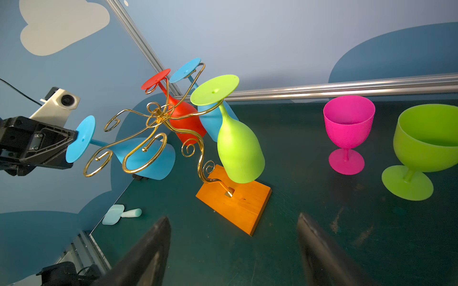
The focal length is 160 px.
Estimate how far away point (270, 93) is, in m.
0.622
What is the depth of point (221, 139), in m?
0.275
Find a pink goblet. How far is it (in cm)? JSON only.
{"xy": [349, 112], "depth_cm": 35.8}
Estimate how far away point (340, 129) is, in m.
0.310
